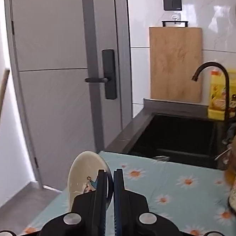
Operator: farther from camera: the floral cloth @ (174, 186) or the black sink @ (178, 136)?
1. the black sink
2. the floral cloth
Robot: 1. the black sink
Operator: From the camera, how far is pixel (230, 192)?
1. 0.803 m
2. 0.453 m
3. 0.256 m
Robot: 2. 0.453 m
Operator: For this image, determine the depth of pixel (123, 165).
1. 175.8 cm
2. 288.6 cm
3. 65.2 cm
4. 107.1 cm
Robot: 3. 65.2 cm
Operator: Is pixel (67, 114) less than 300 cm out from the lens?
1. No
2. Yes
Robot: 2. Yes
